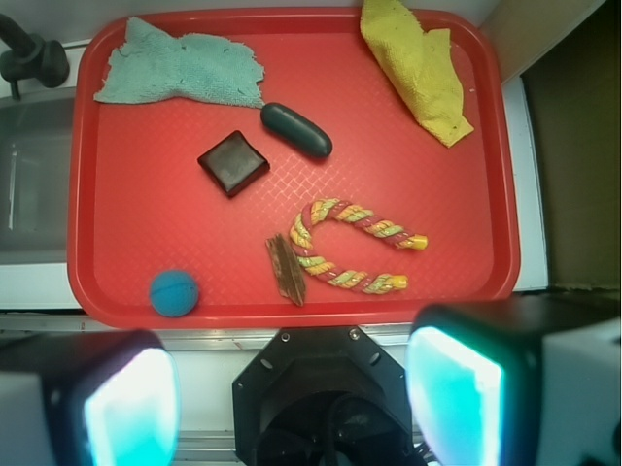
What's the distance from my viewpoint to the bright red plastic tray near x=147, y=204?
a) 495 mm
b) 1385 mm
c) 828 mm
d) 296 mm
d
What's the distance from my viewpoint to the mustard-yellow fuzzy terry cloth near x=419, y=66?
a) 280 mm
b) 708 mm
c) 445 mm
a
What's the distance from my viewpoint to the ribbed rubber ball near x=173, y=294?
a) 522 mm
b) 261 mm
b
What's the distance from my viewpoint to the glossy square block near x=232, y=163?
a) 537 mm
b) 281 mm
b
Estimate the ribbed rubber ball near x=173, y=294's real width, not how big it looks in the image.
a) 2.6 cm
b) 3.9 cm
b
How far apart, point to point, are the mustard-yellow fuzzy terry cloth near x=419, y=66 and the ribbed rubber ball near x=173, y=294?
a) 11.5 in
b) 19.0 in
a
